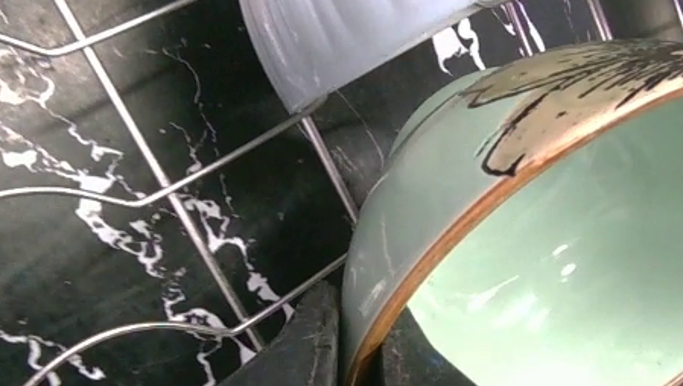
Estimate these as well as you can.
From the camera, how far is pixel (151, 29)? approx. 20.3 cm
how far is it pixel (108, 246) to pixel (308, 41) approx. 10.7 cm
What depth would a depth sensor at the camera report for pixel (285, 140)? approx. 22.1 cm
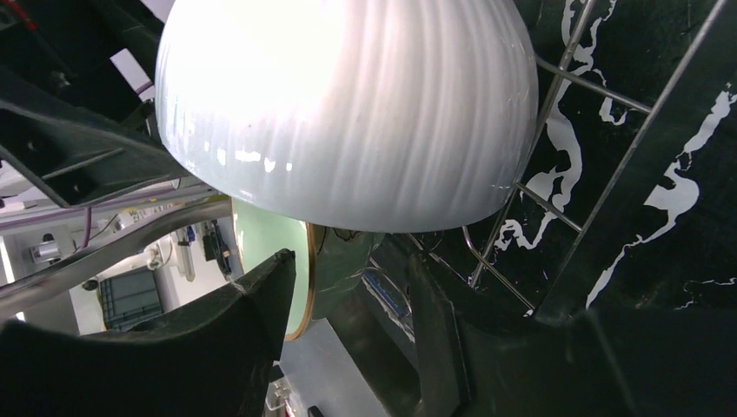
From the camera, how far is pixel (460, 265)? approx. 23.6 cm
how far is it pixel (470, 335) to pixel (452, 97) approx. 4.7 cm
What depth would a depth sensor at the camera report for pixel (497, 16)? approx. 8.8 cm
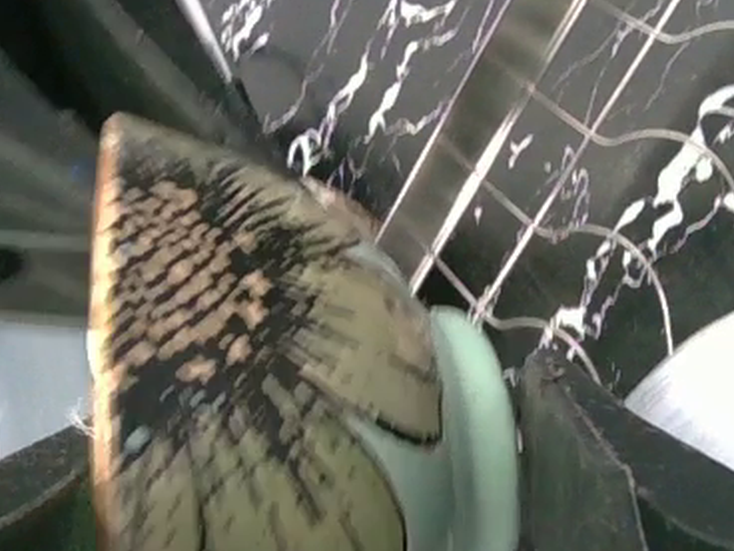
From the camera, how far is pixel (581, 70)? approx. 35.7 cm
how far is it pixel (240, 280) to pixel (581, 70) approx. 28.0 cm
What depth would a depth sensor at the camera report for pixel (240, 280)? approx. 11.2 cm
